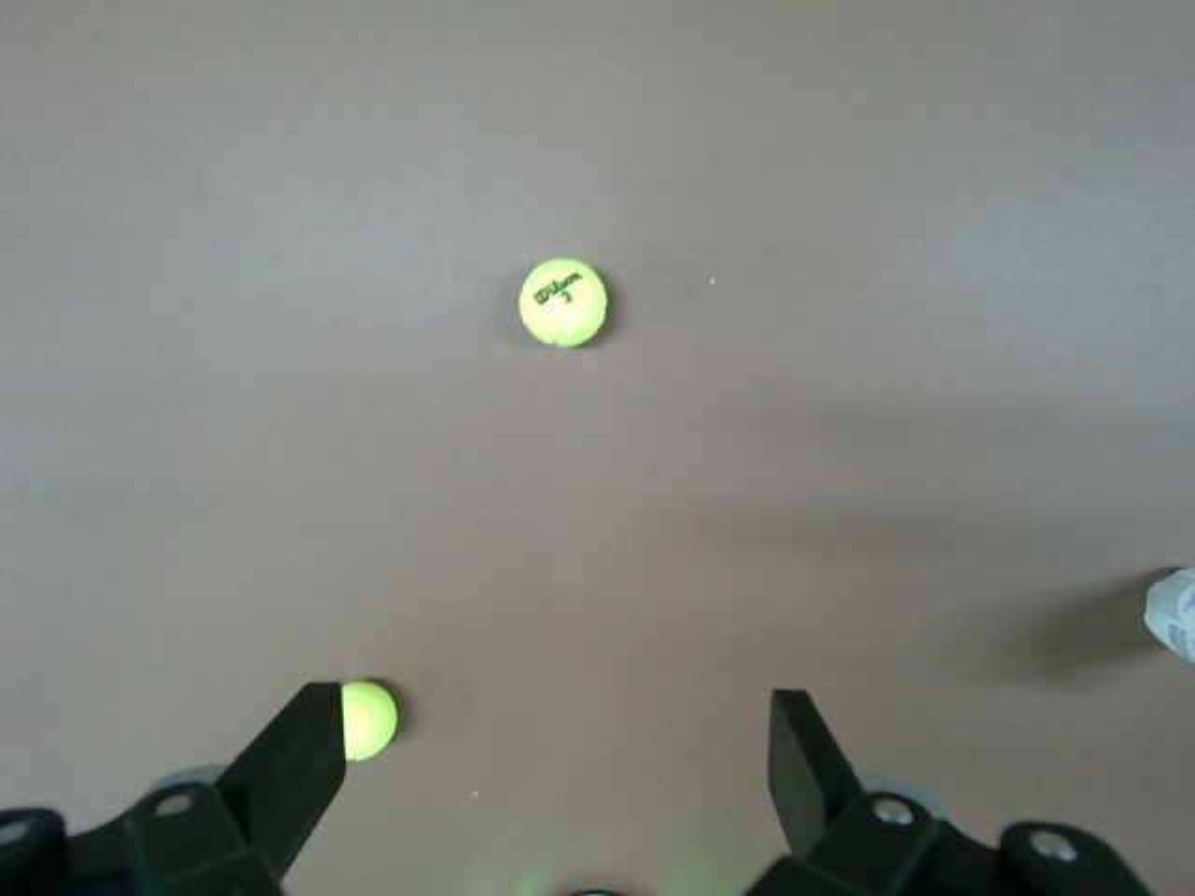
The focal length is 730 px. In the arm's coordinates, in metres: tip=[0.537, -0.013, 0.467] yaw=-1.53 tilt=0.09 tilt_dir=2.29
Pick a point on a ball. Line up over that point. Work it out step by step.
Ball: at (562, 299)
Going straight down, the gripper lands at: (628, 449)
Error right in the picture ≈ -0.046 m
Error up in the picture ≈ 0.124 m
Picture right, in the arm's axes = (cos(yaw), sin(yaw)) = (cos(-1.53), sin(-1.53)) = (0.041, -0.999)
Picture up, in the arm's axes = (-sin(yaw), cos(yaw)) = (0.999, 0.041)
Move = error right × picture right + error up × picture up = -0.046 × (0.041, -0.999) + 0.124 × (0.999, 0.041) = (0.122, 0.051) m
Target = tip + move = (0.537, -0.013) + (0.122, 0.051) = (0.659, 0.038) m
Length of the move = √(0.122² + 0.051²) = 0.132 m
Lined up already (within 0.02 m)? 0.132 ≥ 0.02, so no
